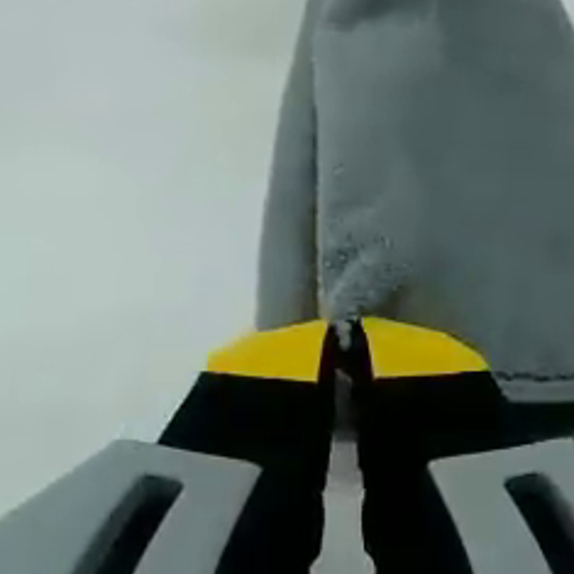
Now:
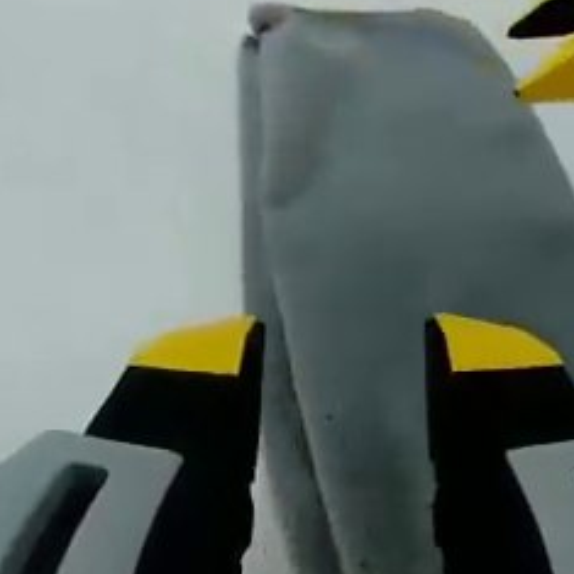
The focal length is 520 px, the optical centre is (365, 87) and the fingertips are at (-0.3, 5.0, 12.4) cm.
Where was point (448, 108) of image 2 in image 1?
[502, 34]
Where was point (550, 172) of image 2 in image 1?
out of view
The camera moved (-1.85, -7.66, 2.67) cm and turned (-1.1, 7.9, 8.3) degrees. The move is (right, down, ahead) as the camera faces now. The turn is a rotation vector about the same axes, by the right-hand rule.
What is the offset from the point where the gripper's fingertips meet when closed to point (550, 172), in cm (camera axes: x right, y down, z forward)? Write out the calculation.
Match in image 1: out of view, so can't triangulate
Depth by eye ≈ 30.7 cm
Right of the camera ≈ 11.6 cm
Down from the camera ≈ 5.3 cm
Offset = (right, down, depth) − fingertips = (11.6, 5.3, 30.7) − (-0.3, 5.0, 12.4) = (11.9, 0.3, 18.3) cm
Between the fingers? no
